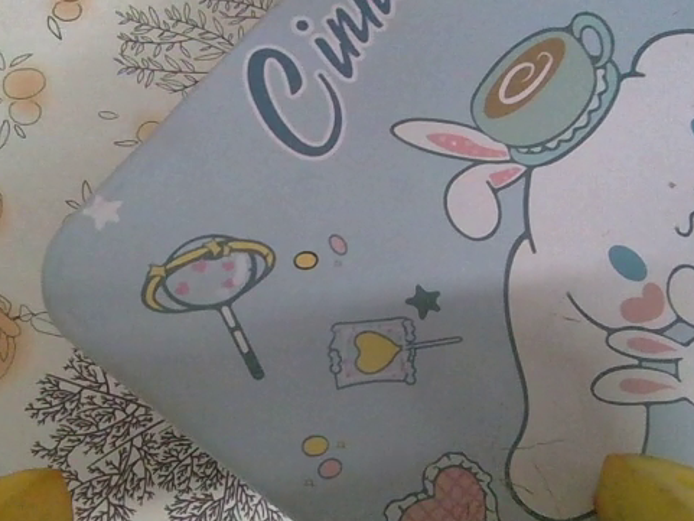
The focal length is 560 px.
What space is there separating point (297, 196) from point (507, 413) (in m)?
0.047

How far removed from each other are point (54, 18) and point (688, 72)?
18.2 cm

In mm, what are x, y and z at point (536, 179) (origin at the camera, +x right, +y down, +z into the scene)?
(35, -15, 106)

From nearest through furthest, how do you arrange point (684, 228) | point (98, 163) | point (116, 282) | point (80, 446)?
point (116, 282), point (684, 228), point (80, 446), point (98, 163)

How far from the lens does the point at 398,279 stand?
0.095m

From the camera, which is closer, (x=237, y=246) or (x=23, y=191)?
(x=237, y=246)

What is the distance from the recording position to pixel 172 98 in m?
0.182

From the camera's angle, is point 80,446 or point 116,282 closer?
point 116,282

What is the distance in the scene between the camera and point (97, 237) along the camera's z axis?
79 mm

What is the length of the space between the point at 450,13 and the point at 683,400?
0.075 metres

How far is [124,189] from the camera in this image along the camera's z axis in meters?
0.081

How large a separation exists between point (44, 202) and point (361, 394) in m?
0.130

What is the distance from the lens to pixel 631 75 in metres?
0.111

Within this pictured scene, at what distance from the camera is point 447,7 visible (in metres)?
0.098

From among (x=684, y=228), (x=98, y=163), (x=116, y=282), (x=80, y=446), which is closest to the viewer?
(x=116, y=282)

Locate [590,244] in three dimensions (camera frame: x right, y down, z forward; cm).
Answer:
(4.4, -0.3, 10.4)

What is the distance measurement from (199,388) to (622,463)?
66 millimetres

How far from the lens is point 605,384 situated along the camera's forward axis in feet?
0.302

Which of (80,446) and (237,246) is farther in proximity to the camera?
(80,446)

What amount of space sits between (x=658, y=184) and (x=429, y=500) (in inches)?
2.83

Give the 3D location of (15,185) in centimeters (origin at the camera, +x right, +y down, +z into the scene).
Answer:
(-10.1, -2.3, 16.6)

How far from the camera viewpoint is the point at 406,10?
0.096 meters

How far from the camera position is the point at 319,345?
0.084 metres
